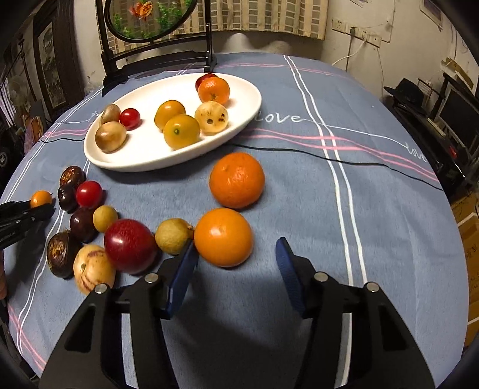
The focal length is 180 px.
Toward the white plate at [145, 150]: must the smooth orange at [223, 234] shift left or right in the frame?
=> left
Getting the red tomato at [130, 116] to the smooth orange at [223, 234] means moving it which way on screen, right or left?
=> right
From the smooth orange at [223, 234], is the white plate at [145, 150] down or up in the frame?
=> up
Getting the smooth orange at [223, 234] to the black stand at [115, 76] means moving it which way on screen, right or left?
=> left
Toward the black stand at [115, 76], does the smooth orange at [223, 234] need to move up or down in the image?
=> up
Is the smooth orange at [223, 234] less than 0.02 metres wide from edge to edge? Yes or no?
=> No.
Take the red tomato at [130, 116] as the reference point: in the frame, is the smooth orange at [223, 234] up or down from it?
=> down
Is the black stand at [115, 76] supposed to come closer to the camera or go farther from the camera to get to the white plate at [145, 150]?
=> closer
